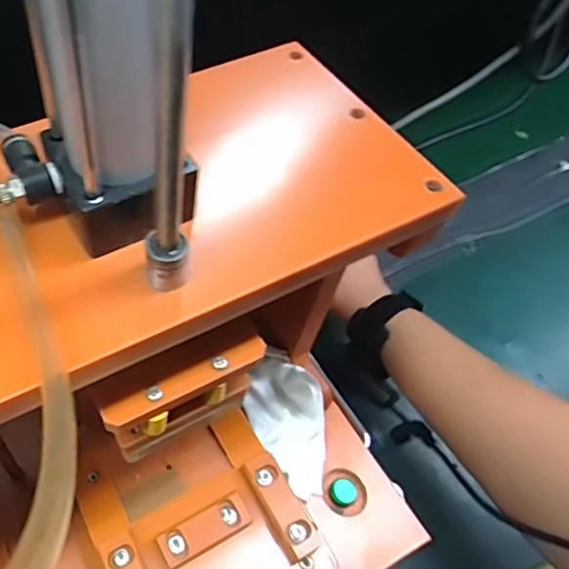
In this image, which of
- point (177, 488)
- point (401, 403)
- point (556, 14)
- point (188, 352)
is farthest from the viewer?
point (401, 403)

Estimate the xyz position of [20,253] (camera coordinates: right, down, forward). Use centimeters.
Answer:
(-9.4, -1.1, 18.8)

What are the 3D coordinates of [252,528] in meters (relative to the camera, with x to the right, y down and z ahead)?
(-0.023, 0.143, 0.354)

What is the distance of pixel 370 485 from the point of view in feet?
1.384

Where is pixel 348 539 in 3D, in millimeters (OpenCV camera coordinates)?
(36, 164, 405)

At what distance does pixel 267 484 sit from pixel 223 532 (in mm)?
39

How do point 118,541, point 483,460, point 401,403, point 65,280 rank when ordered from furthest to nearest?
point 401,403 > point 483,460 > point 118,541 > point 65,280

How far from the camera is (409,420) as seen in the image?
21.34 inches

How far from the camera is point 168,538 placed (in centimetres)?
33.7

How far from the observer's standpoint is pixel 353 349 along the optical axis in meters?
0.543

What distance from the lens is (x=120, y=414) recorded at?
0.223 metres

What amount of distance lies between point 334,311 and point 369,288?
0.130 ft

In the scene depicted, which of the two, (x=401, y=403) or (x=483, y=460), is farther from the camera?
(x=401, y=403)

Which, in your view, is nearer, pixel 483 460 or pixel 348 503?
pixel 348 503

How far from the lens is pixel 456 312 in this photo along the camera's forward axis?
26.98 inches

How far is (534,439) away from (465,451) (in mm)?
55

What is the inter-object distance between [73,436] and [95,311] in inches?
1.97

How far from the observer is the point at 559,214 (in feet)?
2.599

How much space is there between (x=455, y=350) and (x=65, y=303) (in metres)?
0.375

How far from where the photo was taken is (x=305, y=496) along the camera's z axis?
1.334 feet

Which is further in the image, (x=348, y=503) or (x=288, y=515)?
(x=348, y=503)

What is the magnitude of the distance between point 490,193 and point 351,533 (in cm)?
53.4

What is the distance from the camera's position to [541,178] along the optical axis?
0.849 m
